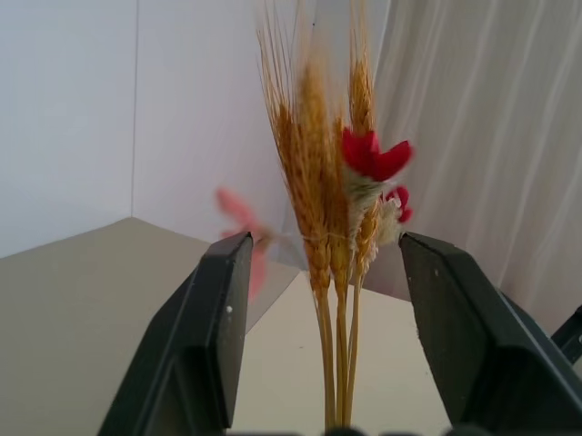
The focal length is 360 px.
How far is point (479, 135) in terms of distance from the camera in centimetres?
120.2

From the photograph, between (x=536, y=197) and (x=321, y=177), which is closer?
(x=321, y=177)

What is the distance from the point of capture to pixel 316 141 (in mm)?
111

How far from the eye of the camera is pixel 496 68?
1143 mm

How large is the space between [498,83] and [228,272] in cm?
135.4

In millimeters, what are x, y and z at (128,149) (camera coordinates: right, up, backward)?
(-329, 143, -723)

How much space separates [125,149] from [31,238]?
240 mm

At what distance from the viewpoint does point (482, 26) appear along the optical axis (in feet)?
3.69

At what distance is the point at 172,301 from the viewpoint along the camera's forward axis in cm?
6.8

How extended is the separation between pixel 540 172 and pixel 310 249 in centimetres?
134.0

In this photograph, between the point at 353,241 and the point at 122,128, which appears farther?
the point at 122,128

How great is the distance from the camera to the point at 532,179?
1.18 metres

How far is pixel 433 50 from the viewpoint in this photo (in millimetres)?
1179

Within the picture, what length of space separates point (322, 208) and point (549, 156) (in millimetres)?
1344

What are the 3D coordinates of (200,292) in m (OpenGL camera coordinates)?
(-0.017, -0.014, -0.068)

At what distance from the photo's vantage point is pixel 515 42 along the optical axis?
43.60 inches

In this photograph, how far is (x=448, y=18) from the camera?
45.34 inches

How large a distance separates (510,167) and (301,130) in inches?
51.96

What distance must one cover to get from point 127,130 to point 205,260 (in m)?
0.73

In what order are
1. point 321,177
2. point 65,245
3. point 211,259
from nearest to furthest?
point 211,259 < point 321,177 < point 65,245

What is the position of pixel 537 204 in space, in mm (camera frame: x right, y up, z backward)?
(828, 50, -1190)

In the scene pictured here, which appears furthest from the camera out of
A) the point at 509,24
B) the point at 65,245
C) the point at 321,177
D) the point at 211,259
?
the point at 509,24

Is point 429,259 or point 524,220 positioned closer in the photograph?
point 429,259
